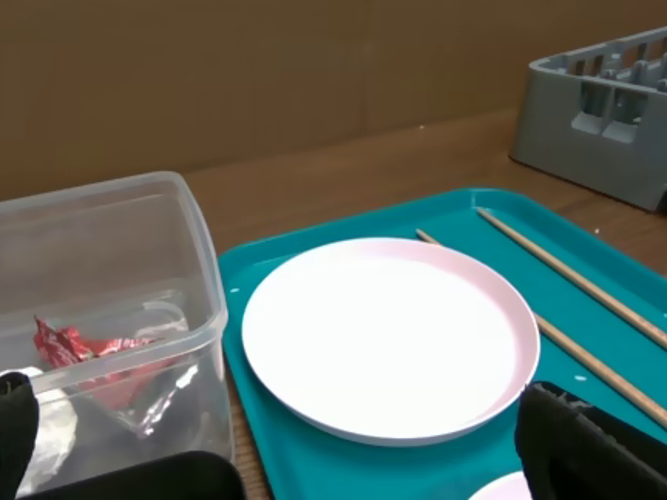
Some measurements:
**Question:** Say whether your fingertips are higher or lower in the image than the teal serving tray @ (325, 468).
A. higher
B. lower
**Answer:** A

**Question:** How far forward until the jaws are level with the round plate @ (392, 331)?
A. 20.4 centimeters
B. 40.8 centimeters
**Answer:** A

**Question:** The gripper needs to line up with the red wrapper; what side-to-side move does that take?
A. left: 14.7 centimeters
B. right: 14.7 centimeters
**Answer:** A

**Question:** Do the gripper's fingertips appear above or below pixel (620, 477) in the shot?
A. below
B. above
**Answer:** B

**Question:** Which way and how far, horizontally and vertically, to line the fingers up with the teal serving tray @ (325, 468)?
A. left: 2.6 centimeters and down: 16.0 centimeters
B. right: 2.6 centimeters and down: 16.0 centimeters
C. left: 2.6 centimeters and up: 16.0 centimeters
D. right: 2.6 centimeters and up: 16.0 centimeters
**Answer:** B

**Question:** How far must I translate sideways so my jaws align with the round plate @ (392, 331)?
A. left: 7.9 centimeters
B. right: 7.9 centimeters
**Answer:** B

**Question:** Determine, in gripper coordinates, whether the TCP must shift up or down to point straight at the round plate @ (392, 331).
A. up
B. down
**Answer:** B

